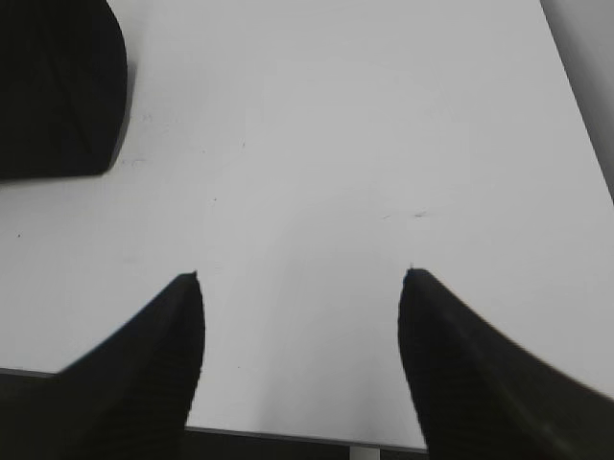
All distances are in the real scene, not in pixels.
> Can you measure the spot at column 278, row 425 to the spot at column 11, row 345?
7.4 in or so.
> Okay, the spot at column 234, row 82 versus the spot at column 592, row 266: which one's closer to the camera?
That would be the spot at column 592, row 266.
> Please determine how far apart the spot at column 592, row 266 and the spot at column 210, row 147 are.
About 12.8 in, straight-line.
